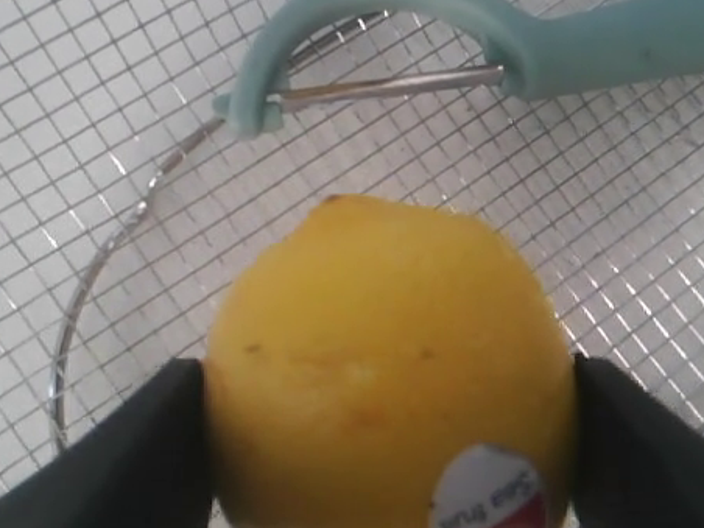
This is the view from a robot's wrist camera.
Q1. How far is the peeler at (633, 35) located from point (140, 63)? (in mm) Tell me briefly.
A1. That's roughly 106 mm.

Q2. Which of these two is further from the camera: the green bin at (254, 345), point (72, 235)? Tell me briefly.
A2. I don't see the green bin anywhere in the frame.

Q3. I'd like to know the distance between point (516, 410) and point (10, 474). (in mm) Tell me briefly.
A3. Somewhere around 113 mm.

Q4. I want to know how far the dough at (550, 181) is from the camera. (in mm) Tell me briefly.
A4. The camera can't see the dough from here.

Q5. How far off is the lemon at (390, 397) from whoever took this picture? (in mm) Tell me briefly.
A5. About 97 mm.

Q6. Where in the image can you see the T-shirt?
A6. I can't find the T-shirt in this picture.

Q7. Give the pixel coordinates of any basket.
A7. (10, 103)

